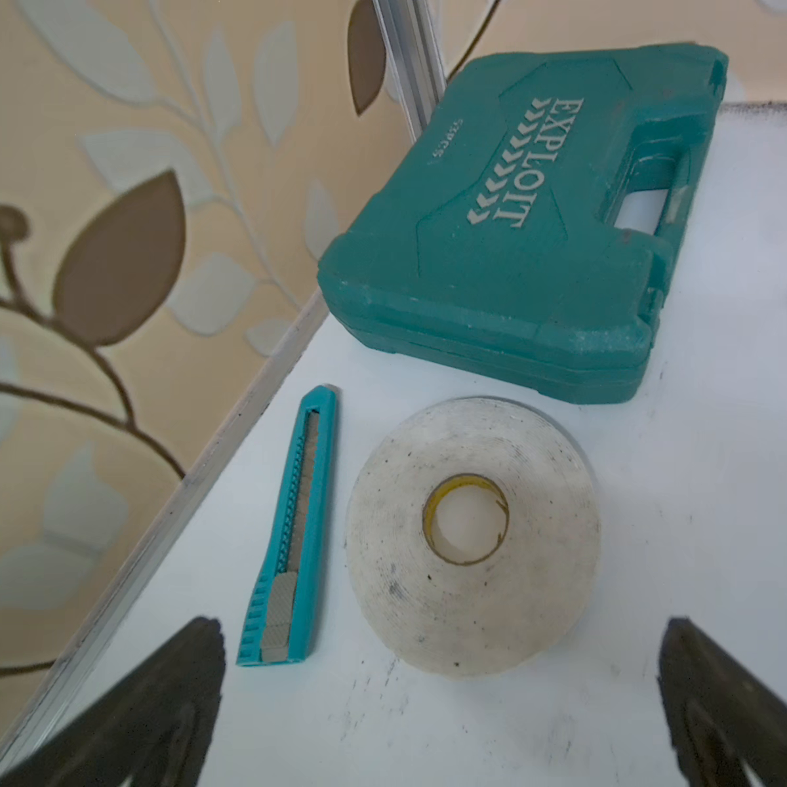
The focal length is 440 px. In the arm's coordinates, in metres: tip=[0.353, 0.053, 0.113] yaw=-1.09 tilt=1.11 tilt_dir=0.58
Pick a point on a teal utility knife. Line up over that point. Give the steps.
Teal utility knife: pixel (290, 525)
Spot straight below the gripper: (492, 683)
Gap right in the picture ~ -0.099 m
Gap up in the picture ~ 0.067 m
Picture right, in the arm's axes = (cos(yaw), sin(yaw)) = (cos(-1.09), sin(-1.09)) = (0.462, -0.887)
Picture up, in the arm's axes = (-sin(yaw), cos(yaw)) = (0.887, 0.462)
Move = gap right * picture right + gap up * picture up = -0.099 * (0.462, -0.887) + 0.067 * (0.887, 0.462) = (0.014, 0.119) m
Target = tip + move = (0.353, 0.053) + (0.014, 0.119) = (0.367, 0.172) m
Distance to move = sqrt(0.014**2 + 0.119**2) = 0.120 m
Already lined up (within 0.02 m)? 0.120 >= 0.02, so no
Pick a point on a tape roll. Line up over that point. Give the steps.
Tape roll: pixel (469, 537)
Spot straight below the gripper: (492, 683)
Gap right in the picture ~ -0.006 m
Gap up in the picture ~ 0.055 m
Picture right, in the arm's axes = (cos(yaw), sin(yaw)) = (cos(-1.09), sin(-1.09)) = (0.462, -0.887)
Picture up, in the arm's axes = (-sin(yaw), cos(yaw)) = (0.887, 0.462)
Move = gap right * picture right + gap up * picture up = -0.006 * (0.462, -0.887) + 0.055 * (0.887, 0.462) = (0.046, 0.031) m
Target = tip + move = (0.353, 0.053) + (0.046, 0.031) = (0.399, 0.084) m
Distance to move = sqrt(0.046**2 + 0.031**2) = 0.055 m
Already lined up (within 0.02 m)? 0.055 >= 0.02, so no
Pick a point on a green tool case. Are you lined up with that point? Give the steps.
Green tool case: pixel (508, 226)
Spot straight below the gripper: (492, 683)
Gap right in the picture ~ 0.030 m
Gap up in the picture ~ 0.193 m
Picture right, in the arm's axes = (cos(yaw), sin(yaw)) = (cos(-1.09), sin(-1.09)) = (0.462, -0.887)
Picture up, in the arm's axes = (-sin(yaw), cos(yaw)) = (0.887, 0.462)
Move = gap right * picture right + gap up * picture up = 0.030 * (0.462, -0.887) + 0.193 * (0.887, 0.462) = (0.185, 0.063) m
Target = tip + move = (0.353, 0.053) + (0.185, 0.063) = (0.538, 0.116) m
Distance to move = sqrt(0.185**2 + 0.063**2) = 0.195 m
Lined up (within 0.02 m)? 0.195 >= 0.02, so no
